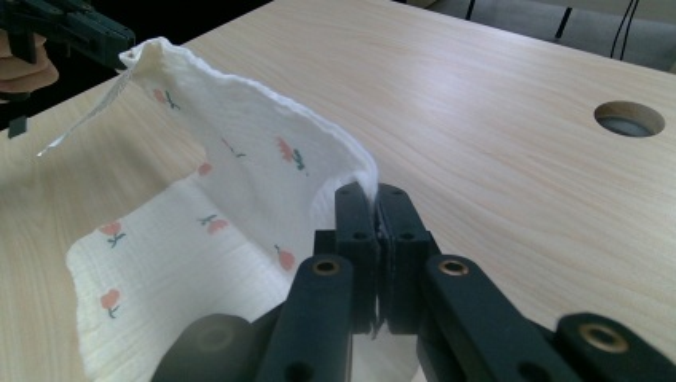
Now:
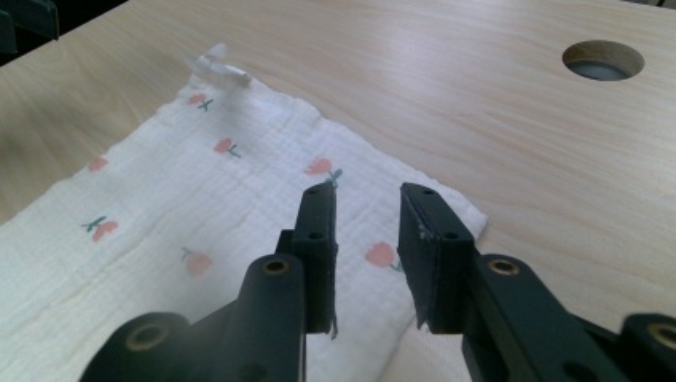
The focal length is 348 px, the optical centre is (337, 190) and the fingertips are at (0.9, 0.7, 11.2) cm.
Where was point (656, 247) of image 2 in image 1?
[664, 275]
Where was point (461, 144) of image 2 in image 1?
[505, 179]
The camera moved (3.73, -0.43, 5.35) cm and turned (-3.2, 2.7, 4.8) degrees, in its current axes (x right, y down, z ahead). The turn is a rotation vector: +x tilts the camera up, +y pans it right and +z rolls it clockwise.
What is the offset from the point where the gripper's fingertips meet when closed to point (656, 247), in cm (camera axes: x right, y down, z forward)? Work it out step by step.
Match in image 1: (664, 275)
Lens distortion: small
Corrected for the turn = (664, 275) rotated by (3.2, -2.7, -4.8) degrees = (636, 226)
Shift in y = 226 - 247 = -21 px
Pixels from centre = 226 - 190 = 36 px
Depth = (focal length * move down - pixels from centre * move ahead) / shift = (348 * (-0.43) - 36 * 5.35) / (-21) = (-149.64 - 192.6) / (-21) = -342.24 / (-21) = 16.3 cm
Right of the camera ~ 15.1 cm
Down from the camera ~ 2.7 cm
Offset = (right, down, depth) - fingertips = (15.1, 2.7, 16.3) - (0.9, 0.7, 11.2) = (14.2, 2.0, 5.1) cm
Between the fingers? no
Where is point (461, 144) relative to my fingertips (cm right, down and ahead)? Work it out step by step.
Match in image 1: (505, 179)
Lens distortion: small
Corrected for the turn = (505, 179) rotated by (3.2, -2.7, -4.8) degrees = (484, 147)
Shift in x = 484 - 461 = 23 px
Pixels from centre = 484 - 337 = 147 px
Depth = (focal length * move right - pixels from centre * move ahead) / shift = (348 * 3.73 - 147 * 5.35) / 23 = (1298.04 - 786.45) / 23 = 511.59 / 23 = 22.2 cm
Right of the camera = (x - centre x) * depth / focal length = (461 - 337) * 22.2 / 348 = 7.9 cm
Down from the camera = (y - centre y) * depth / focal length = (144 - 190) * 22.2 / 348 = -2.9 cm
Offset = (right, down, depth) - fingertips = (7.9, -2.9, 22.2) - (0.9, 0.7, 11.2) = (7.0, -3.6, 11.0) cm
Between the fingers? no
